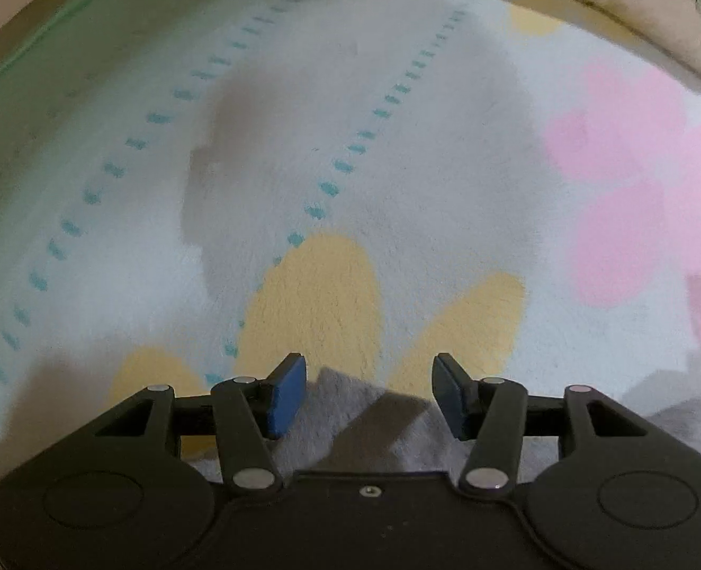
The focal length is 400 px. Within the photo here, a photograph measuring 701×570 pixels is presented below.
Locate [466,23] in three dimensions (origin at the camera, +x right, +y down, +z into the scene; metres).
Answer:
(0.103, -0.240, 0.302)

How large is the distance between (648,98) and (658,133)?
0.182 feet

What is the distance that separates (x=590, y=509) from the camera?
48 millimetres

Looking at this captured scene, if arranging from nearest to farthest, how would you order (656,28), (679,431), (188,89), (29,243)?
1. (679,431)
2. (29,243)
3. (188,89)
4. (656,28)

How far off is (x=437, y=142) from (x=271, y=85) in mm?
124

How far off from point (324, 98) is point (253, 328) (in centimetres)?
16.1

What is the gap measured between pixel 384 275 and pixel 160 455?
15.0cm

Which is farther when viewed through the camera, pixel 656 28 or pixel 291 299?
pixel 656 28

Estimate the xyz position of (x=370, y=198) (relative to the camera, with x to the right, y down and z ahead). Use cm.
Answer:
(1.1, -4.8, 21.9)

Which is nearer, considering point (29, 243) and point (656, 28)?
point (29, 243)

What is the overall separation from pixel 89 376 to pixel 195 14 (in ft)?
1.10

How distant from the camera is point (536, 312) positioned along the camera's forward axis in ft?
0.64

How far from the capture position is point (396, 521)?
0.05 m

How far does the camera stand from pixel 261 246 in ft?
0.68

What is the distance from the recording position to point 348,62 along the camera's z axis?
0.27 metres

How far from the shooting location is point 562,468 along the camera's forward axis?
60mm

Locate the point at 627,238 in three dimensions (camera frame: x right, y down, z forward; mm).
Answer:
(177, -30, 214)

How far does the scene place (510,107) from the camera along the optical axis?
255mm

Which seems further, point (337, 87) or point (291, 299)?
point (337, 87)

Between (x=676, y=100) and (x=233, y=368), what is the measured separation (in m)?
0.47

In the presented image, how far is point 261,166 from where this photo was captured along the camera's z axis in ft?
0.75

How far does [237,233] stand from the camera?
0.21 meters

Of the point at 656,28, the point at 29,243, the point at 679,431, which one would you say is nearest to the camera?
the point at 679,431
